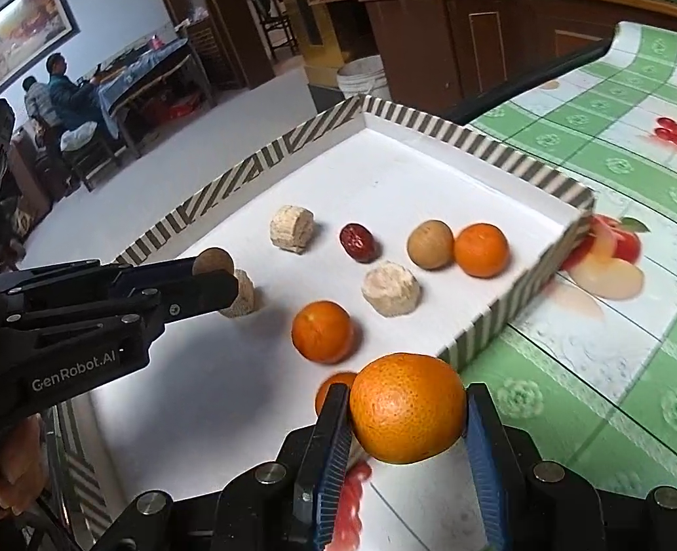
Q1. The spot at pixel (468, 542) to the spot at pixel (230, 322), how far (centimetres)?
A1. Just about 18.7 centimetres.

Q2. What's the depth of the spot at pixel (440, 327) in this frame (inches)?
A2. Somewhere near 8.1 inches.

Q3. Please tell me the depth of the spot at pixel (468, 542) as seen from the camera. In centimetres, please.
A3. Approximately 13.2 centimetres.

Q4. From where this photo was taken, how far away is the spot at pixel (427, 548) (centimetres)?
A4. Roughly 13.6 centimetres.

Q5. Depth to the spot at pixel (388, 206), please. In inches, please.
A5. It's about 10.9 inches away.

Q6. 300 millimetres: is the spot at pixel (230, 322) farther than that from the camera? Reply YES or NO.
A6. NO

